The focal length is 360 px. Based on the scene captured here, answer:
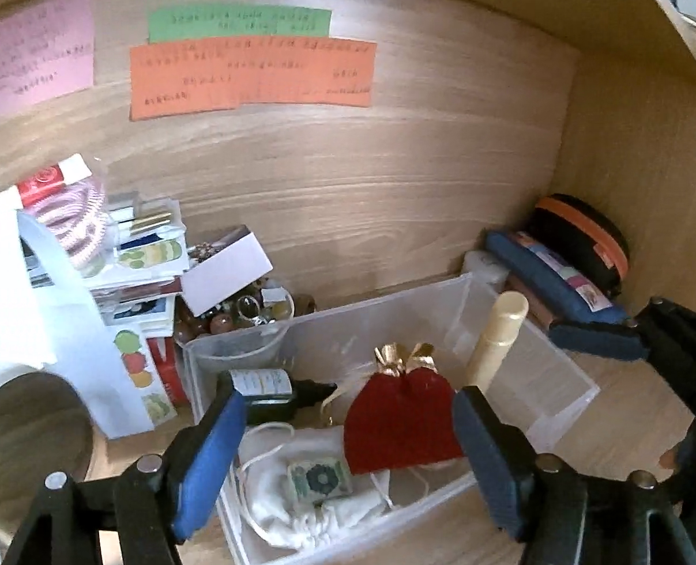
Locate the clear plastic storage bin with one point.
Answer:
(552,389)

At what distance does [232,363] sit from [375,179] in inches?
8.80

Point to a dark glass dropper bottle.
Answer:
(275,389)

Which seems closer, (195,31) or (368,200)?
(195,31)

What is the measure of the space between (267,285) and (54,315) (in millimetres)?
187

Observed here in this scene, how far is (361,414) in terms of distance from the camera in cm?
21.4

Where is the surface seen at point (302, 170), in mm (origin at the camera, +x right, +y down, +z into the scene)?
(-42, -103, 313)

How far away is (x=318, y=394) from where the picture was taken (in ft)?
0.871

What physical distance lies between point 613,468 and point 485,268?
0.290m

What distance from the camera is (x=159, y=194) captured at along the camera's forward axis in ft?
0.866

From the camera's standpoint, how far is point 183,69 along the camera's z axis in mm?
218

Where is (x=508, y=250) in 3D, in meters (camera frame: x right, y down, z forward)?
(0.205, -0.043, 0.423)

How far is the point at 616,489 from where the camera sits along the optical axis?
0.058 meters

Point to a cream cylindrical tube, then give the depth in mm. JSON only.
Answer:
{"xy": [495, 344], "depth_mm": 235}

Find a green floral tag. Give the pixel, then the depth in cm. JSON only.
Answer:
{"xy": [309, 498], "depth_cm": 17.7}

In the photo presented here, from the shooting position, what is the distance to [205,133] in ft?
0.839

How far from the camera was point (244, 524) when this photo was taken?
0.537ft

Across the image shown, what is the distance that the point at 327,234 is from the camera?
360 mm

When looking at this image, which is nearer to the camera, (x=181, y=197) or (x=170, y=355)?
(x=170, y=355)

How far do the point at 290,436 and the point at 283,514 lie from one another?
0.050 meters

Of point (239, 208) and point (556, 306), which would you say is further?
point (556, 306)
